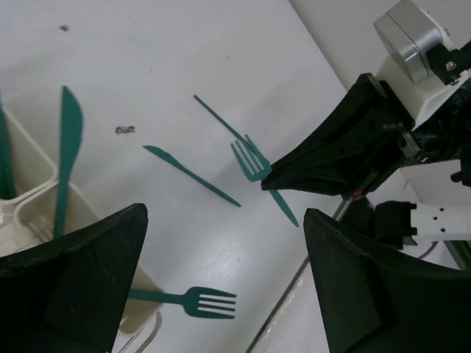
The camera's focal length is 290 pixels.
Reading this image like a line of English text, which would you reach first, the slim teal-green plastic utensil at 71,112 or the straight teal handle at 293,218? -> the slim teal-green plastic utensil
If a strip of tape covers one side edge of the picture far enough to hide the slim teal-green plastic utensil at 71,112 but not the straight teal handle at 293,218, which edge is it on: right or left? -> left
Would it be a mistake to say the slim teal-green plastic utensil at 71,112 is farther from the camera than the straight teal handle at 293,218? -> yes
